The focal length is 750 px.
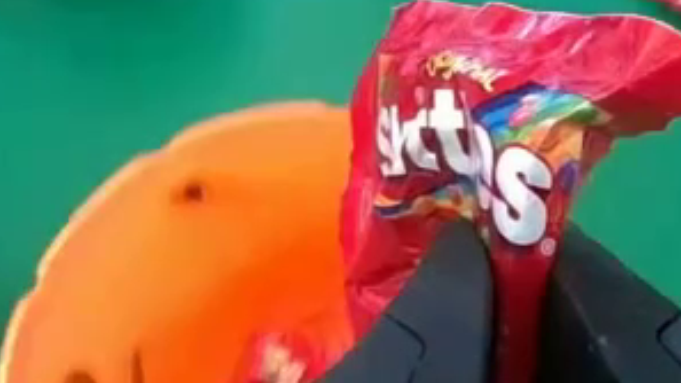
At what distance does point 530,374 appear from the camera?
89 mm

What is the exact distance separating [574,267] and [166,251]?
221mm

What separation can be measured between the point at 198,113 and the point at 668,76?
1.190 ft

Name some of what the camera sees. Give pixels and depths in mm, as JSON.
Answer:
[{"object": "red candy packet", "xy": [503, 134], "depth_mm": 93}, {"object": "bucket", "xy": [267, 363], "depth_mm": 347}]

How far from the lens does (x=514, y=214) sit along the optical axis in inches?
3.53

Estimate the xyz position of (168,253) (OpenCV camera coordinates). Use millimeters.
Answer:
(-64, 23, 287)

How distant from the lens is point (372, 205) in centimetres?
11.7

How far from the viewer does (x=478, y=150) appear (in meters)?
0.10

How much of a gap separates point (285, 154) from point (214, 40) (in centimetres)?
20.2

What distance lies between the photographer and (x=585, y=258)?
0.286ft

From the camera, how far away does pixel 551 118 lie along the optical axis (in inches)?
3.57

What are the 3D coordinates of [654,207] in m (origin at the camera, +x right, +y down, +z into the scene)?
(0.162, 0.008, 0.371)

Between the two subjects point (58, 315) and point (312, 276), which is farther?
point (312, 276)

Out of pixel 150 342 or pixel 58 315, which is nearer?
pixel 58 315

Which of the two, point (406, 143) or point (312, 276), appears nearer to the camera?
point (406, 143)

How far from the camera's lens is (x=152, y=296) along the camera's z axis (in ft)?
0.96

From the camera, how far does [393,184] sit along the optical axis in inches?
4.43

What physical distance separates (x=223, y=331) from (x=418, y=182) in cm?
24.5
